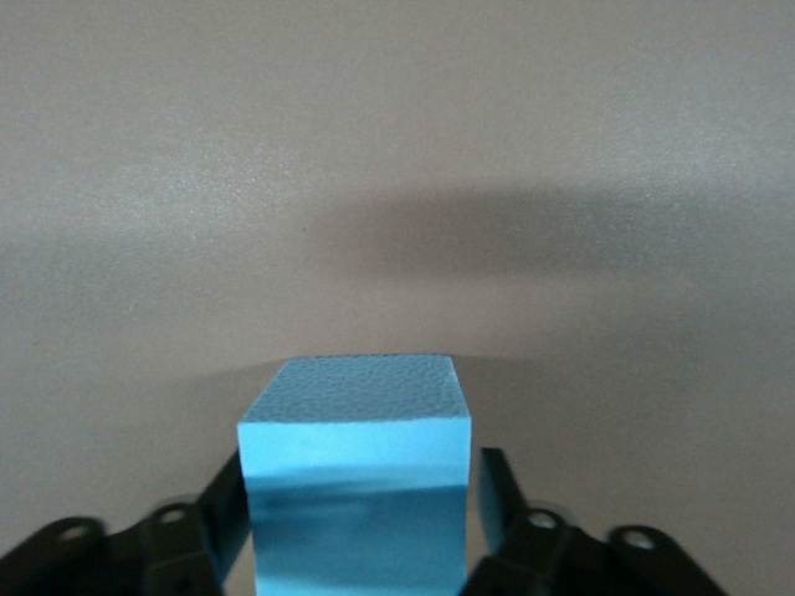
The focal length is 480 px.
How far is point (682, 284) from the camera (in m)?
0.172
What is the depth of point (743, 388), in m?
0.179
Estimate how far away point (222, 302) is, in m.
0.170
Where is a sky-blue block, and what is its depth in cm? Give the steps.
Pixel: (354, 441)
Endpoints: (244, 475), (467, 475)
Apparent span = 467 - 244 = 223 px
Actual span ≈ 5.4 cm
Depth = focal length · actual span / apparent span = 480 · 5.4 / 223 = 11.6 cm
